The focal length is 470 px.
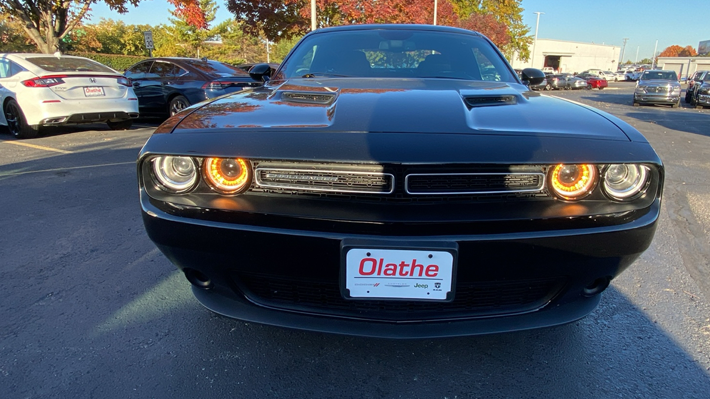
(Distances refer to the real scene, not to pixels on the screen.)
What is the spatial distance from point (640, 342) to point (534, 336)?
0.47 m

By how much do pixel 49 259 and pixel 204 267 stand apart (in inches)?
75.3

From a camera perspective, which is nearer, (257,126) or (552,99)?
(257,126)

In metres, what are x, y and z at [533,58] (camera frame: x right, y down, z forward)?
(25.23, -19.95, 64.12)

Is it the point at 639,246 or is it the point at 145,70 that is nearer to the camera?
the point at 639,246

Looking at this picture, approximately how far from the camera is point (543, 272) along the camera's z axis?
59.7 inches

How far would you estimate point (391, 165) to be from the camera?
56.6 inches

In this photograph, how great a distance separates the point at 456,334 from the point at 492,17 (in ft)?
146

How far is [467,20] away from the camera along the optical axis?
39874 mm

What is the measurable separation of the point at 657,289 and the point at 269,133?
2.30m

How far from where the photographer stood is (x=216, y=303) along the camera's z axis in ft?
5.79

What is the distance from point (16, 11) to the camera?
1193 cm

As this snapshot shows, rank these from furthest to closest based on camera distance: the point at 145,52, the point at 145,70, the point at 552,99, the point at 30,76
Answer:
the point at 145,52
the point at 145,70
the point at 30,76
the point at 552,99

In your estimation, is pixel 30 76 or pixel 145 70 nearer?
pixel 30 76

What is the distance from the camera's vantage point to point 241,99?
84.3 inches

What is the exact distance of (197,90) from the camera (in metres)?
8.82

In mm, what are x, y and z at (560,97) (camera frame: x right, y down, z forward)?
(1109, -547, 2433)

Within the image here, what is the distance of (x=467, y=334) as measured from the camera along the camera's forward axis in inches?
60.5

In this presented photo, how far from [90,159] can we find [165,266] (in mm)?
3909

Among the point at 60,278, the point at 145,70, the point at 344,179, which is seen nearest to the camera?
the point at 344,179

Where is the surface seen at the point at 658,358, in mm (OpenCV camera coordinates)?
(1276, 666, 1896)

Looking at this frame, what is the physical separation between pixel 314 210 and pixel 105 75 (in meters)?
7.69

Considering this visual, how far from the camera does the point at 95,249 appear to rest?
3.17 metres
